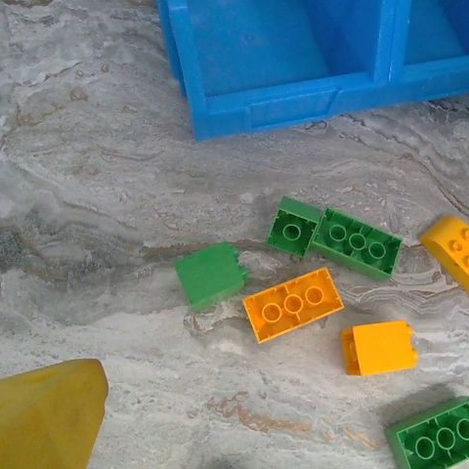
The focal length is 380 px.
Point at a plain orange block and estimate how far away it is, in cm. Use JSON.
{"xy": [377, 347], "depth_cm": 25.2}
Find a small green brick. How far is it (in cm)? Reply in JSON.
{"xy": [212, 276], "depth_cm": 25.2}
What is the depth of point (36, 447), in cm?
7.0
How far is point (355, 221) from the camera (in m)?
0.290
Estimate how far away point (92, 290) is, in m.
0.268
